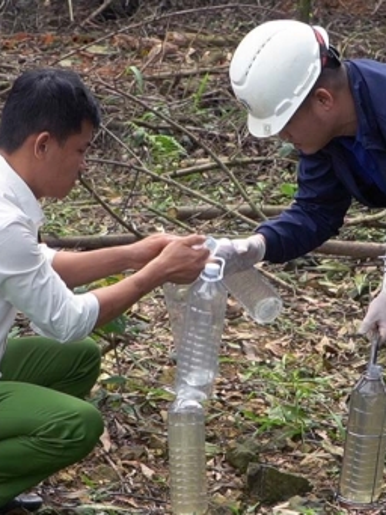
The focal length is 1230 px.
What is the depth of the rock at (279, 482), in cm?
434.0
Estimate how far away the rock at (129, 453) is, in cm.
458.2
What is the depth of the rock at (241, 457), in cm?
455.1
